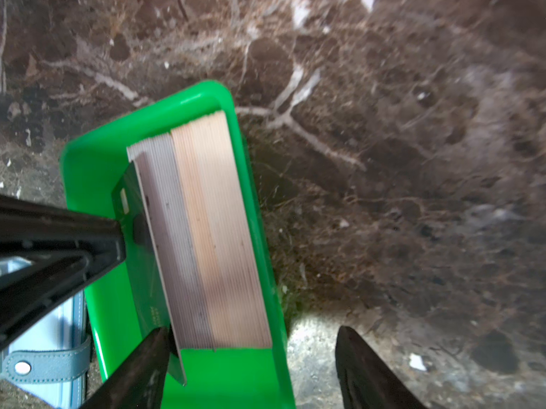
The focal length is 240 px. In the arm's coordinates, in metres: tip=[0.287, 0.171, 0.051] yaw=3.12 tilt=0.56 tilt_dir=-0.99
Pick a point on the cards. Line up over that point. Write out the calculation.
Cards: at (207, 240)
Spot straight below the gripper: (248, 340)
Error right in the image ≈ -0.014 m
Error up in the image ≈ 0.037 m
Image right, in the arm's axes = (cos(yaw), sin(yaw)) = (cos(3.12), sin(3.12)) = (-1.000, 0.022)
Image up, in the arm's axes = (-sin(yaw), cos(yaw)) = (-0.022, -1.000)
Move = error right × image right + error up × image up = -0.014 × (-1.000, 0.022) + 0.037 × (-0.022, -1.000) = (0.013, -0.037) m
Target = tip + move = (0.287, 0.171) + (0.013, -0.037) = (0.300, 0.134) m
Length of the move = √(0.013² + (-0.037)²) = 0.039 m
Lined up before the move (within 0.02 m)? 0.039 ≥ 0.02, so no
